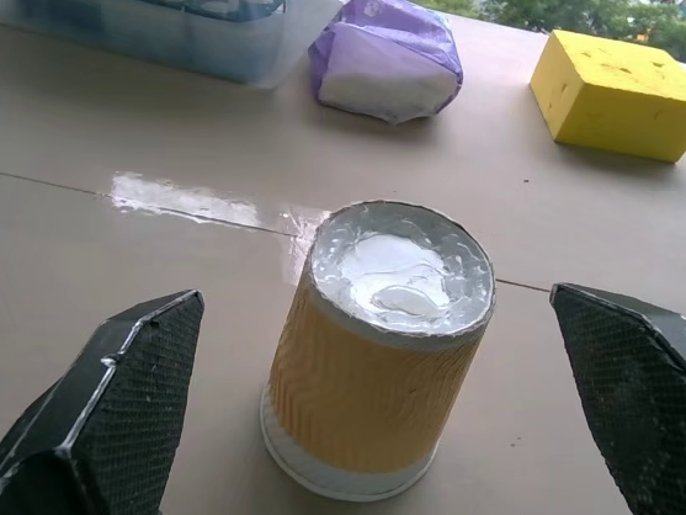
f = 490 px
(1) Any yellow box-shaped block in view?
Solution: Yes.
(2) the depth at the point at column 277, row 226? Tell me briefly.
Solution: Looks like 24.8 cm.
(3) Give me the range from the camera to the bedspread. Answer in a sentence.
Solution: I can't tell, because I don't see any bedspread.
(4) Compute the depth of the point at column 647, row 115 in camera coordinates. Tell me briefly.
Solution: About 35.2 cm from the camera.
